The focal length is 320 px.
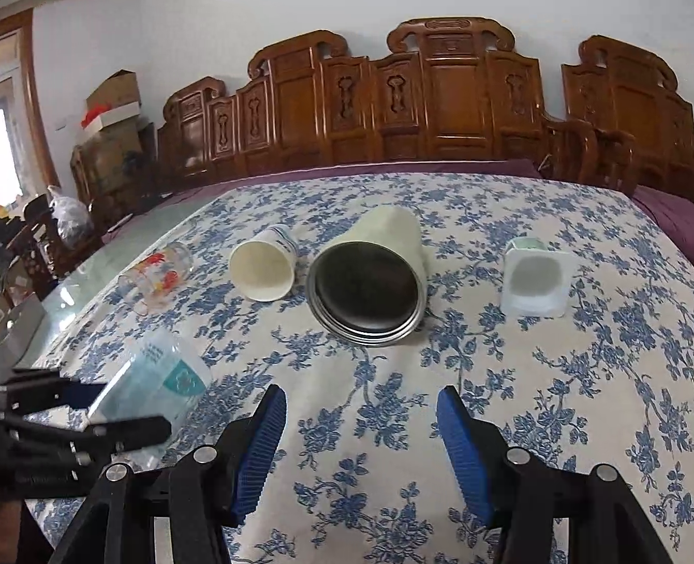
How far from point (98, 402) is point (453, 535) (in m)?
0.215

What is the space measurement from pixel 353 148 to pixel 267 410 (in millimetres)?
1366

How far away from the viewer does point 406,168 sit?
1.121 meters

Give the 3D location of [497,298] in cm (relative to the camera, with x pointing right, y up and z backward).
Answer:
(14.3, -1.4, -28.0)

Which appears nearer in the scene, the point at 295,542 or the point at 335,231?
the point at 295,542

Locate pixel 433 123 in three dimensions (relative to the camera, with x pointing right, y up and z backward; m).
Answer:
(0.341, 0.654, -1.154)

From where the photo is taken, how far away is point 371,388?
223mm

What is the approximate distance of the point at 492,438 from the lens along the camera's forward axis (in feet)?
0.241

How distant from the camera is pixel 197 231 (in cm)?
60.0

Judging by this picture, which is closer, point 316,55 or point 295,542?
point 295,542

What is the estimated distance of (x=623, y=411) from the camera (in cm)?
15.1

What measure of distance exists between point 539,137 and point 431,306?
1.151m

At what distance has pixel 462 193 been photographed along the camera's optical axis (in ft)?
1.719

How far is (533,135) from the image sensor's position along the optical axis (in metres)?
1.008

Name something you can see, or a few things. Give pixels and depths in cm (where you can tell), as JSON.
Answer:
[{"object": "printed glass", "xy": [159, 278]}, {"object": "blue-flowered tablecloth", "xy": [595, 379], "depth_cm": 18.1}, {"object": "small white pot", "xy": [533, 280], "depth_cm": 24.1}, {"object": "white paper cup", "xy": [265, 267], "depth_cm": 33.1}]

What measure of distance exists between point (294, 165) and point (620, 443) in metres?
1.528

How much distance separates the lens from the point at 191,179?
170.2 centimetres
